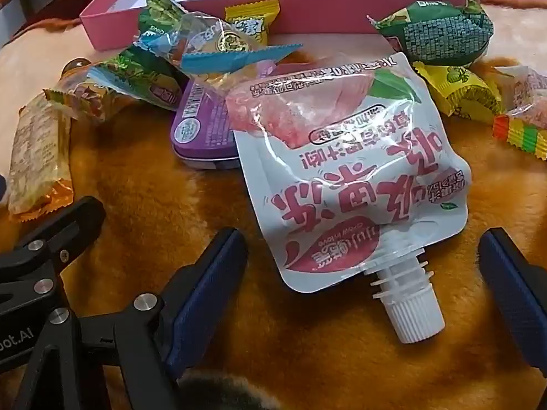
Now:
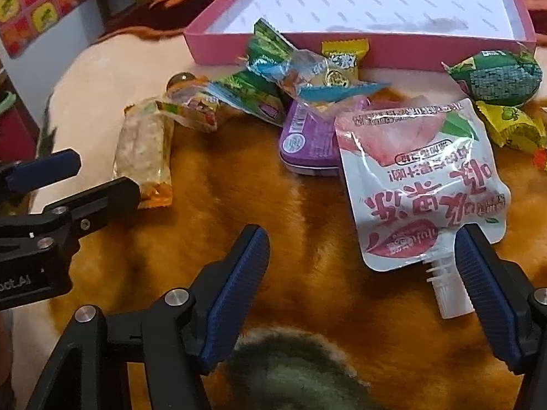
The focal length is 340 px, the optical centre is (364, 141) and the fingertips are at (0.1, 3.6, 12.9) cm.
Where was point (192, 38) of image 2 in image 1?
[89, 21]
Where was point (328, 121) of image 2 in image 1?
[224, 97]
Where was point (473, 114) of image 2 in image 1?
[410, 71]
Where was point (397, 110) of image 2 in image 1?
[308, 73]
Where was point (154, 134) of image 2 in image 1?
[47, 128]
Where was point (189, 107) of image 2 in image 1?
[75, 94]
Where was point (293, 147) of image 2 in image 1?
[185, 136]
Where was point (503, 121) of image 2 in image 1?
[449, 84]
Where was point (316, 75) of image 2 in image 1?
[208, 41]
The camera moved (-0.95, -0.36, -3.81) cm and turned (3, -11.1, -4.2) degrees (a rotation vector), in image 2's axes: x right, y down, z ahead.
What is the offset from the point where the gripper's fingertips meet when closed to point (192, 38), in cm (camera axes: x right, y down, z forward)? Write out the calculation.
Same point in image 1: (89, 21)
Lens distortion: too large to triangulate
Estimated depth ~ 25.3 cm
Right of the camera ~ -14.6 cm
Down from the camera ~ -8.7 cm
Offset = (right, down, depth) - fingertips = (-14.6, -8.7, 25.3) - (0.1, 3.6, 12.9) = (-14.7, -12.3, 12.4) cm
Between the fingers? no
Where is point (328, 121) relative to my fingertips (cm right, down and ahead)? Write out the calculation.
Same point in image 1: (224, 97)
Lens distortion: too large to triangulate
Estimated depth ~ 18.6 cm
Right of the camera = (x - centre x) * depth / focal length = (328 - 364) * 18.6 / 340 = -2.0 cm
Down from the camera = (y - centre y) * depth / focal length = (121 - 141) * 18.6 / 340 = -1.1 cm
Offset = (right, down, depth) - fingertips = (-2.0, -1.1, 18.6) - (0.1, 3.6, 12.9) = (-2.1, -4.7, 5.7) cm
Between the fingers? no
